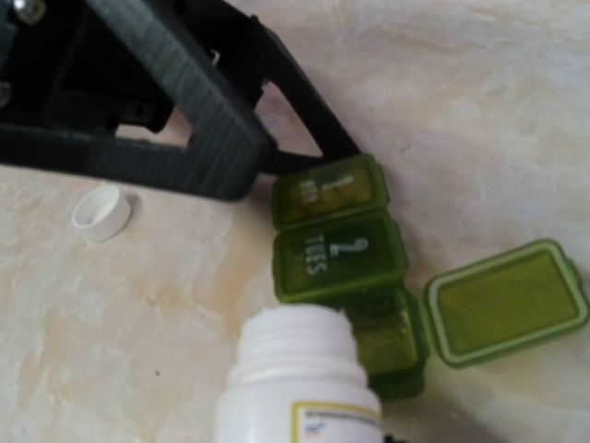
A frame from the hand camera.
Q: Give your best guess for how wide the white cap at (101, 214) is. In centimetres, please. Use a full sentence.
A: The true width of the white cap at (101, 214) is 2.9 cm.
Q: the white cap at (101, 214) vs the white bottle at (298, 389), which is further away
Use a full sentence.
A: Of the white cap at (101, 214) and the white bottle at (298, 389), the one sitting further away is the white cap.
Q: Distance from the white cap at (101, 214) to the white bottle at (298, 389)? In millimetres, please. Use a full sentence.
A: The real-world distance between the white bottle at (298, 389) and the white cap at (101, 214) is approximately 193 mm.
